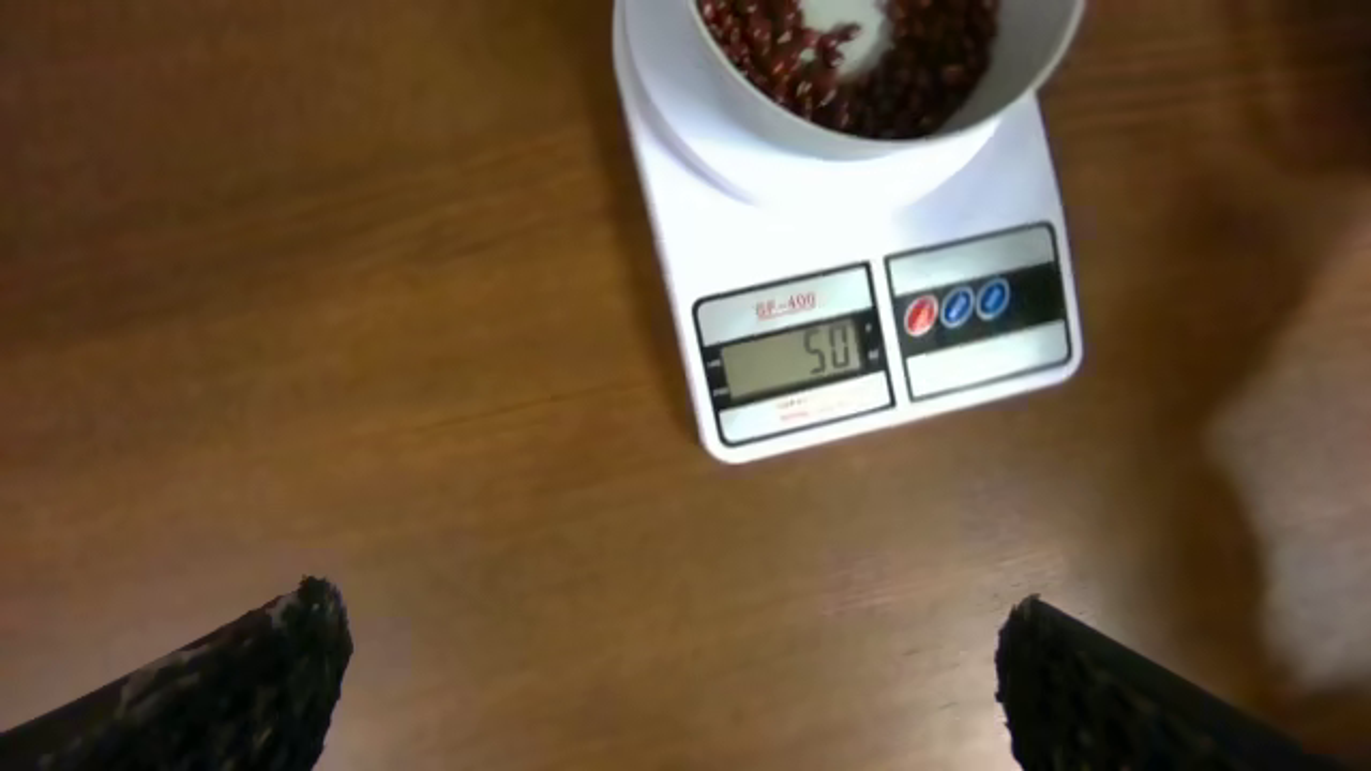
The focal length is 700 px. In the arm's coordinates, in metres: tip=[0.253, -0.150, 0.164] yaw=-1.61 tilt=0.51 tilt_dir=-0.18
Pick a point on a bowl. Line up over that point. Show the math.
Bowl: at (845, 86)
Going straight down, the gripper lands at: (648, 497)
Gap right in the picture ≈ 0.063 m
Gap up in the picture ≈ 0.142 m
Picture right, in the arm's axes = (cos(yaw), sin(yaw)) = (cos(-1.61), sin(-1.61)) = (-0.039, -0.999)
Picture up, in the arm's axes = (-sin(yaw), cos(yaw)) = (0.999, -0.039)
Move = gap right × picture right + gap up × picture up = 0.063 × (-0.039, -0.999) + 0.142 × (0.999, -0.039) = (0.139, -0.068) m
New position = tip + move = (0.253, -0.150) + (0.139, -0.068) = (0.392, -0.218) m
Length of the move = √(0.139² + (-0.068)²) = 0.155 m
Already lined up (within 0.02 m)? 0.155 ≥ 0.02, so no
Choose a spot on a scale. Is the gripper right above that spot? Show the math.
Scale: at (870, 375)
Going straight down, the gripper lands at: (648, 497)
Gap right in the picture ≈ 0.082 m
Gap up in the picture ≈ 0.047 m
Picture right, in the arm's axes = (cos(yaw), sin(yaw)) = (cos(-1.61), sin(-1.61)) = (-0.039, -0.999)
Picture up, in the arm's axes = (-sin(yaw), cos(yaw)) = (0.999, -0.039)
Move = gap right × picture right + gap up × picture up = 0.082 × (-0.039, -0.999) + 0.047 × (0.999, -0.039) = (0.044, -0.084) m
New position = tip + move = (0.253, -0.150) + (0.044, -0.084) = (0.297, -0.234) m
Length of the move = √(0.044² + (-0.084)²) = 0.095 m
Lined up (within 0.02 m)? 0.095 ≥ 0.02, so no
